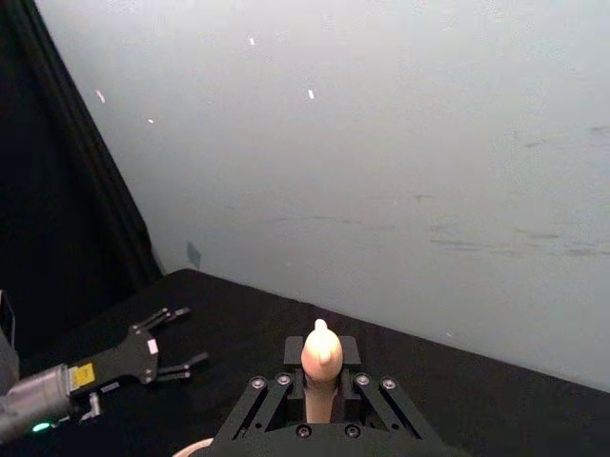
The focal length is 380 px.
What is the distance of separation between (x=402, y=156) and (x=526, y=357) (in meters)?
0.288

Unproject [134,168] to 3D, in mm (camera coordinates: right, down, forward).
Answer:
(-411, -147, 913)

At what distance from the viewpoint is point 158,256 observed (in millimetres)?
1068

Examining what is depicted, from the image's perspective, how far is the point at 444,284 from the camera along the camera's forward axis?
484 millimetres

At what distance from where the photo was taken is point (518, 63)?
32.7cm

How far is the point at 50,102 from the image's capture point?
0.885 metres

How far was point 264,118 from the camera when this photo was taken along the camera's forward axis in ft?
1.825

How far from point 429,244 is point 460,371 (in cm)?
16.5

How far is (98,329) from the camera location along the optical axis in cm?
78.9

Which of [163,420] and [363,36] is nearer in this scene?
[363,36]

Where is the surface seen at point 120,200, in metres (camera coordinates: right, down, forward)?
(-0.480, -0.075, 0.984)

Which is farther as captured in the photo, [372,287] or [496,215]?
[372,287]

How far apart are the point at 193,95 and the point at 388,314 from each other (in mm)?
482

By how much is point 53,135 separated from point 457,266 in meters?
0.958

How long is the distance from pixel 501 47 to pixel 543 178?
0.420 ft

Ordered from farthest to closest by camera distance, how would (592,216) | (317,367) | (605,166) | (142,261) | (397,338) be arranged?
1. (142,261)
2. (397,338)
3. (592,216)
4. (605,166)
5. (317,367)

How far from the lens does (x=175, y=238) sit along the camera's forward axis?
944mm

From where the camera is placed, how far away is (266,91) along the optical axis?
531mm

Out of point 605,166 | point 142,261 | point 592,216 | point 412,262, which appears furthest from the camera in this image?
point 142,261

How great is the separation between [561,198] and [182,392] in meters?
0.545

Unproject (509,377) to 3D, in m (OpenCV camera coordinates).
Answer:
(0.245, 0.177, 0.442)

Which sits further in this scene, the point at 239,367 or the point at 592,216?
the point at 239,367

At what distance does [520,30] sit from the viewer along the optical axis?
31.5cm
